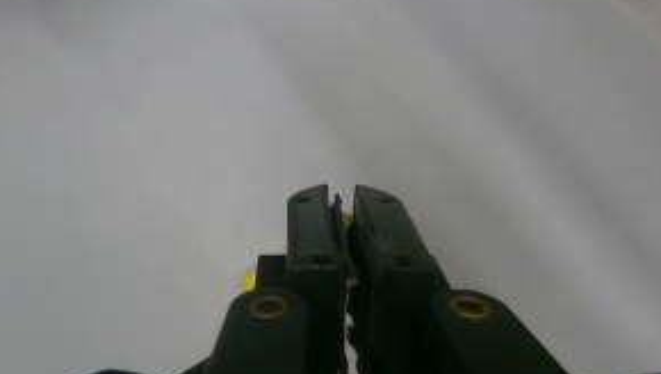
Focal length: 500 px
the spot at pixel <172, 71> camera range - 23.1 cm.
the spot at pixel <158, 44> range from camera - 23.7 cm.
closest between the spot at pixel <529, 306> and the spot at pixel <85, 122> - The spot at pixel <529, 306>.
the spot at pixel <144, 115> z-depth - 22.4 cm.
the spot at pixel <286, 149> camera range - 21.5 cm.
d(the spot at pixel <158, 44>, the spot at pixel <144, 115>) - 3.9 cm.
